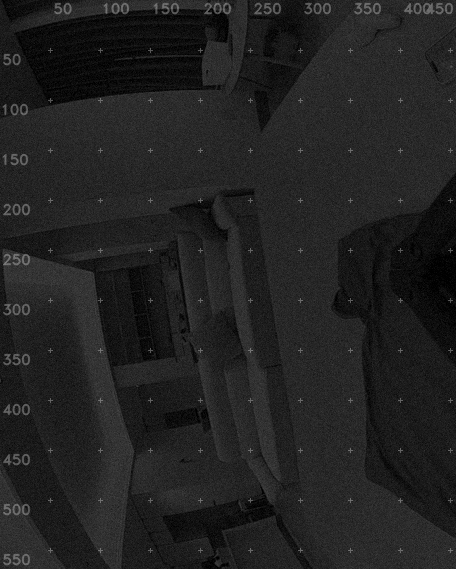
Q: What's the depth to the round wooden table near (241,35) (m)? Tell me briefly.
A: Depth: 1.25 m.
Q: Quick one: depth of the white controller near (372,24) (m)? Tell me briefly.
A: Maybe 0.36 m.
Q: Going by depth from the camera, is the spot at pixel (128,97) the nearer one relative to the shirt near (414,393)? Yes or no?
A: no
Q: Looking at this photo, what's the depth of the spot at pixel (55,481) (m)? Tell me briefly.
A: Depth: 2.13 m.
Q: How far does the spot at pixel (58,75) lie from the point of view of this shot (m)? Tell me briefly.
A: Estimated at 2.70 m.
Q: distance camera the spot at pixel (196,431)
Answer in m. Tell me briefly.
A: Maybe 6.59 m.
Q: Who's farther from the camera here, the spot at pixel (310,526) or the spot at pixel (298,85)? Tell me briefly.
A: The spot at pixel (310,526).
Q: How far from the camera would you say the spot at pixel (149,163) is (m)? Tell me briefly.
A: Approximately 1.87 m.
